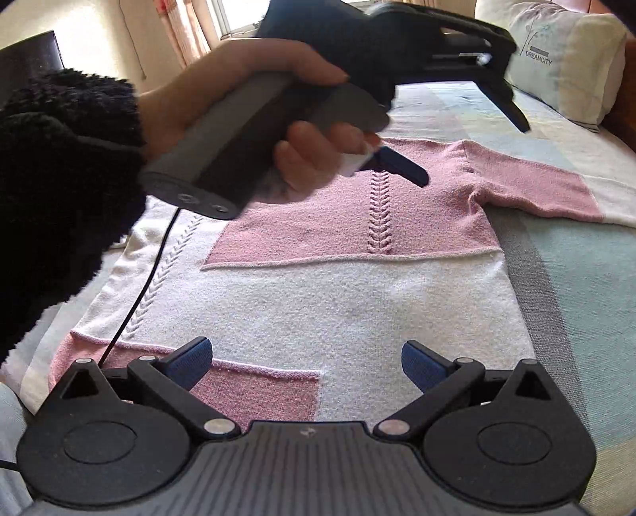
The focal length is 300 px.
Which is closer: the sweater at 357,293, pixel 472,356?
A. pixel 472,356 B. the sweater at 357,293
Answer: A. pixel 472,356
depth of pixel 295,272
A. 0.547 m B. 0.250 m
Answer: B. 0.250 m
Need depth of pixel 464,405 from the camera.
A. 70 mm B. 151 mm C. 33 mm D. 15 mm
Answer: A. 70 mm
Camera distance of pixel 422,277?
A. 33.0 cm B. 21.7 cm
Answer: B. 21.7 cm
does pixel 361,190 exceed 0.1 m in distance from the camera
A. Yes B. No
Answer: A. Yes
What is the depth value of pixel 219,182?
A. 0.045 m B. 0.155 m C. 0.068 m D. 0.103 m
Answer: D. 0.103 m
